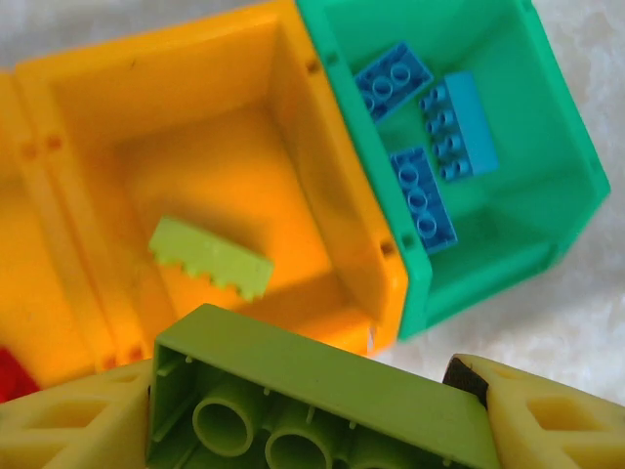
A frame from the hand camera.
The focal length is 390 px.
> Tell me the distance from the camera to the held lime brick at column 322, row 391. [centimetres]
7.0
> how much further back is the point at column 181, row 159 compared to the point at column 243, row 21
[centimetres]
6.2
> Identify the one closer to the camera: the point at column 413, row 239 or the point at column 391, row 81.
point at column 413, row 239
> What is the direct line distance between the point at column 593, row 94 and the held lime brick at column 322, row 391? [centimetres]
34.5
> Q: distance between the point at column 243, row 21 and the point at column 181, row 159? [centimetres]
9.2
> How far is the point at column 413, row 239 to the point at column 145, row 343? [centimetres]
12.0
